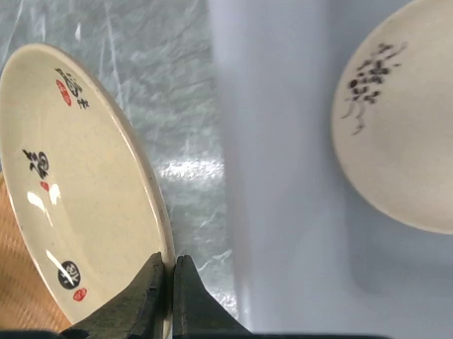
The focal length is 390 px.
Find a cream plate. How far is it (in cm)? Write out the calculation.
Location: (412, 119)
Opposite edges: (412, 2), (412, 225)
Size in pixels = 225 - 2 = 223 px
Physical size ~ 14.1 cm
Distance = focal length * physical size / size in pixels = 390 * 14.1 / 223 = 24.7 cm
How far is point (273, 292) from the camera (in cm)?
21.5
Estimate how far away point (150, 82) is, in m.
0.379
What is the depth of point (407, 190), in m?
0.257
